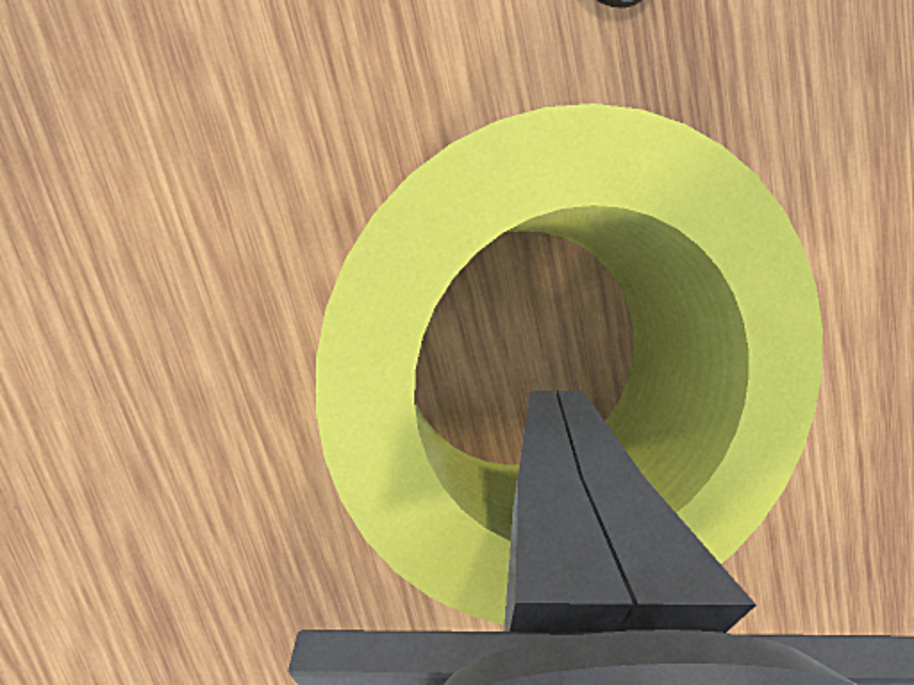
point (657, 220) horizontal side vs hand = right
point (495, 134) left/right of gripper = left
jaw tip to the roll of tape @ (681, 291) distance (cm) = 4.3
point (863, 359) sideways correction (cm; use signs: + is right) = 12.4
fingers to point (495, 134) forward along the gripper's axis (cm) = 1.1
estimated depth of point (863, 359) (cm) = 16.3
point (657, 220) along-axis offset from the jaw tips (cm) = 0.9
